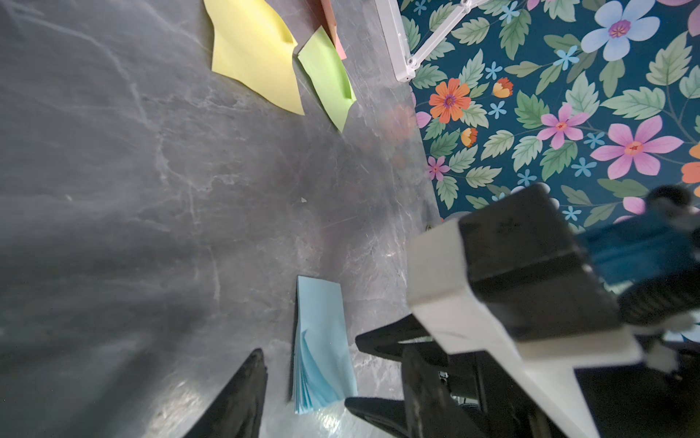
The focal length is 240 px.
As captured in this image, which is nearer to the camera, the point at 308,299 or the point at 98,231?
the point at 98,231

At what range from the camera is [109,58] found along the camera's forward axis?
104mm

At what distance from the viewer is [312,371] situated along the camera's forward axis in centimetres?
16.2

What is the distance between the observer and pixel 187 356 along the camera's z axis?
0.357 feet

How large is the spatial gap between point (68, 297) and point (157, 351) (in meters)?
0.036

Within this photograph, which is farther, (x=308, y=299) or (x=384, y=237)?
(x=384, y=237)

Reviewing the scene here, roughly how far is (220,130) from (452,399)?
0.157m

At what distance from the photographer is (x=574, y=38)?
444mm

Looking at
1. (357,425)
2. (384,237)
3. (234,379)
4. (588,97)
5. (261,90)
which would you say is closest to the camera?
(234,379)

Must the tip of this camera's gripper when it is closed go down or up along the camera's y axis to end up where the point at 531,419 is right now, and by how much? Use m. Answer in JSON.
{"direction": "down", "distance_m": 0.021}

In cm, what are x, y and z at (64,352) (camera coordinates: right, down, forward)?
(-9.0, 4.1, 8.0)

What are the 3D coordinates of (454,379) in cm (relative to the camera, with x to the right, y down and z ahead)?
(7.6, 9.8, 16.1)

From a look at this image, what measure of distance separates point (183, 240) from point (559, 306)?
140 millimetres

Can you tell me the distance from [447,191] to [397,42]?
33.6 centimetres

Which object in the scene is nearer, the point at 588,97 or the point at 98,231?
the point at 98,231

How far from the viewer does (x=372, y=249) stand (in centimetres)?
26.8

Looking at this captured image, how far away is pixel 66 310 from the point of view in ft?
0.270

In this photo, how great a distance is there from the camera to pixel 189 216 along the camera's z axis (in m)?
0.120

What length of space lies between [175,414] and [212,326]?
0.033m

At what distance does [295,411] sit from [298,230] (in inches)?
4.19

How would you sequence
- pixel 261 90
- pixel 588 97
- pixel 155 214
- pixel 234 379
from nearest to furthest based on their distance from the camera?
pixel 234 379 → pixel 155 214 → pixel 261 90 → pixel 588 97

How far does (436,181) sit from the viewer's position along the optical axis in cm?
62.4

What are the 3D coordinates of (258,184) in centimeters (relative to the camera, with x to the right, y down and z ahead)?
(-5.1, -2.2, 15.7)

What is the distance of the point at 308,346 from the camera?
16.5 centimetres

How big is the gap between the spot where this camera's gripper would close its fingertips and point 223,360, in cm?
6.4

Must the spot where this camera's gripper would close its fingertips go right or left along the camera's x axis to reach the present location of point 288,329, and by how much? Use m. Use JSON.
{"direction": "left", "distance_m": 0.032}

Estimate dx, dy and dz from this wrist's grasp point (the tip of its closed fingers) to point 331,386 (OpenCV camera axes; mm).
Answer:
(-5, 60, 79)
